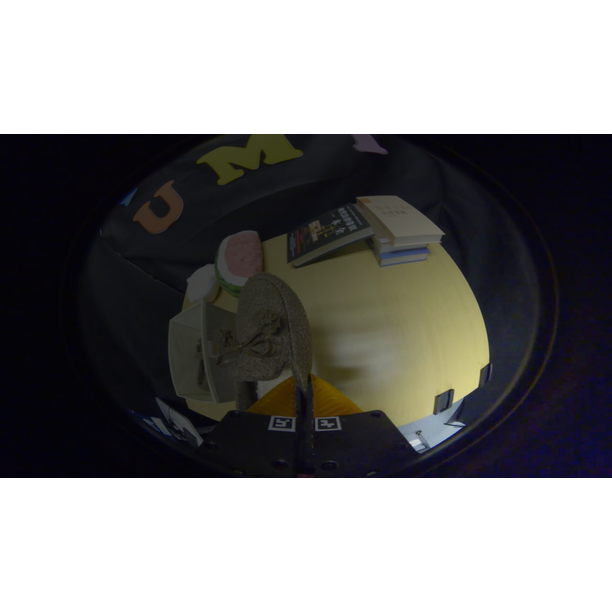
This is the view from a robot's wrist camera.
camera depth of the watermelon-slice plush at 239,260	15.7in
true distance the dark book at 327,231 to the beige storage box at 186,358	23.7in
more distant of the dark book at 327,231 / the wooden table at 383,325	The dark book
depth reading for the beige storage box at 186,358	12.8in
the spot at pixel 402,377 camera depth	10.1in
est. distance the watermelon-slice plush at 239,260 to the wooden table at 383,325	17.1in
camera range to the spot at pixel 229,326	14.4in
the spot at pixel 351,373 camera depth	11.9in
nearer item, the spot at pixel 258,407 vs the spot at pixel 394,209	The spot at pixel 258,407
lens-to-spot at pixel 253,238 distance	18.7in
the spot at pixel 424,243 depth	10.9in
